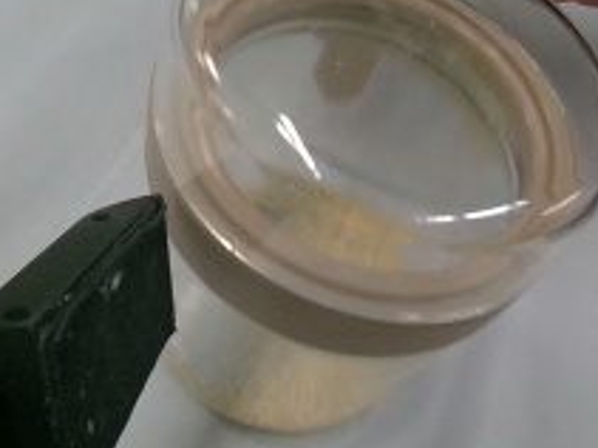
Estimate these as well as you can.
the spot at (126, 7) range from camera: 23 centimetres
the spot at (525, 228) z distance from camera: 11 centimetres
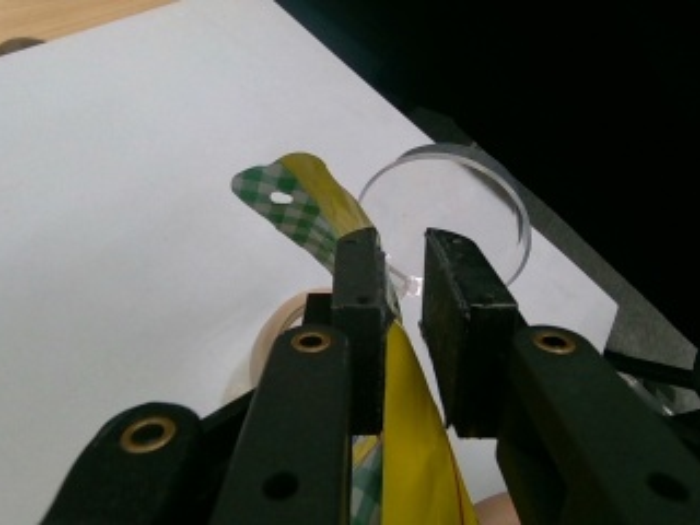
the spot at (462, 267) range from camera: 9 centimetres
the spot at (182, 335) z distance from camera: 29 centimetres
